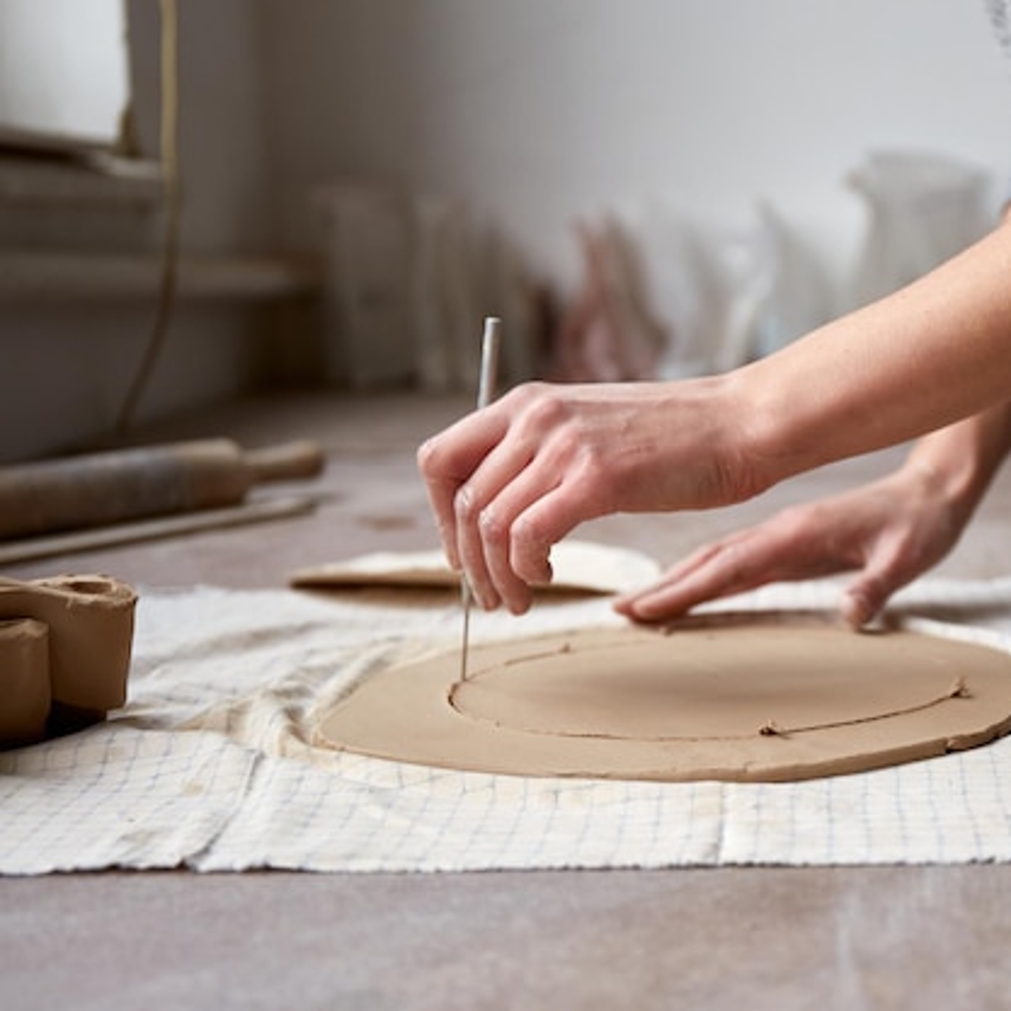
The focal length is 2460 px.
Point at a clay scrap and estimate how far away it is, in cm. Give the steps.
Pixel: (440, 575)
Endpoints: (289, 580), (658, 566)
Apparent span = √((658 - 289)² + (580 - 566)²) = 369 px
True span ≈ 21.3 cm
Distance from the camera = focal length × true span / apparent span = 2460 × 21.3 / 369 = 142.0 cm
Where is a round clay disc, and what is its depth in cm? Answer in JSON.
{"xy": [692, 701], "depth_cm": 114.0}
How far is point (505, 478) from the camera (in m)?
1.08
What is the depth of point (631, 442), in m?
1.07
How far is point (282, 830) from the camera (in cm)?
97.6
